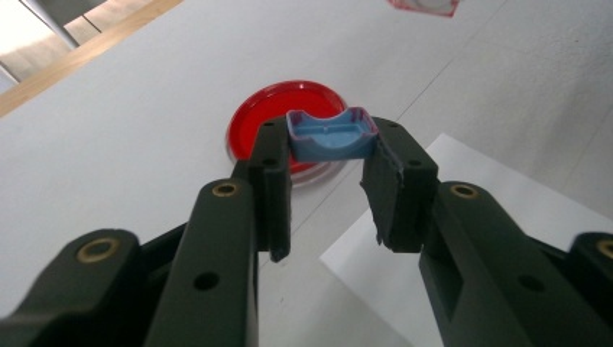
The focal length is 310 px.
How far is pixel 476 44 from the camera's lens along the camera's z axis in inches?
8.86

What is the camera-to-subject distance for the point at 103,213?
0.660 ft

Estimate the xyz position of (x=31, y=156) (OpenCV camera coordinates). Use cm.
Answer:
(-21.8, -1.3, 24.7)

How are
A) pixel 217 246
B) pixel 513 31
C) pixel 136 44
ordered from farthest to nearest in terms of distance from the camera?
1. pixel 136 44
2. pixel 513 31
3. pixel 217 246

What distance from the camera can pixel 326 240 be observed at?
0.164 metres

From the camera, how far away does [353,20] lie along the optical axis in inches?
10.60

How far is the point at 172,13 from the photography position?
34.0 cm

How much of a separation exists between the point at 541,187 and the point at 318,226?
0.115 m

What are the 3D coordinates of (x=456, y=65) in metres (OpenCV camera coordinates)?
(0.104, -0.075, 0.217)

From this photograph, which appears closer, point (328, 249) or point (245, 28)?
point (328, 249)

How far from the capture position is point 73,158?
0.777 feet

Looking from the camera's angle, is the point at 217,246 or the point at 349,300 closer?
the point at 217,246

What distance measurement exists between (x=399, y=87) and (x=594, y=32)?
0.135 meters

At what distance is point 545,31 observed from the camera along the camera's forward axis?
0.220 m

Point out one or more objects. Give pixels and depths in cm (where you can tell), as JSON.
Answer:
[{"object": "red lid", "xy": [288, 100], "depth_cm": 20.9}, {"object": "small blue cap", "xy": [331, 135]}, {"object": "paper", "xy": [518, 203], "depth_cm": 15.5}]

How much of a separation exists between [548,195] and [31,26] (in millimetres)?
2665

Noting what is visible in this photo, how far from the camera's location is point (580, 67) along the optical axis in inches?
7.72

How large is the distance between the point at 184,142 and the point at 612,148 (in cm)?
25.4
